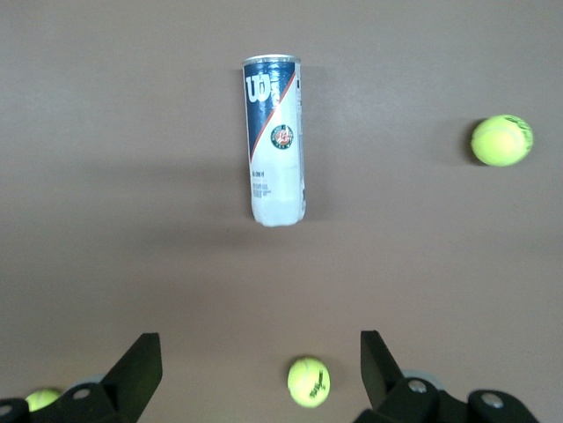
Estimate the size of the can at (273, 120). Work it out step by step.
Real span ≈ 20.8 cm
Edges: (271, 54), (277, 225)
Apparent span = sqrt((277 - 271)^2 + (225 - 54)^2) = 171 px
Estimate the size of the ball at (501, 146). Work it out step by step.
Real span ≈ 6.4 cm
Edges: (501, 115), (501, 166)
Apparent span = 166 - 115 = 51 px
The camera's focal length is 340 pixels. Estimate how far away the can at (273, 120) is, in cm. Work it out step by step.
Distance from the camera = focal length * real span / apparent span = 340 * 20.8 / 171 = 41.4 cm
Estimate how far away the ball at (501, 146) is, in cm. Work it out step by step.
Distance from the camera = focal length * real span / apparent span = 340 * 6.4 / 51 = 42.7 cm
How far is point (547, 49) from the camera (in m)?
0.45
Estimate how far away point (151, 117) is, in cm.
48.7
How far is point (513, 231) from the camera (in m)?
0.51
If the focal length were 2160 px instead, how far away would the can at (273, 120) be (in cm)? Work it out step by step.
Distance from the camera = focal length * real span / apparent span = 2160 * 20.8 / 171 = 262.7 cm
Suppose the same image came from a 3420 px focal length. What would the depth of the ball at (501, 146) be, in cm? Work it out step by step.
Distance from the camera = focal length * real span / apparent span = 3420 * 6.4 / 51 = 429.2 cm
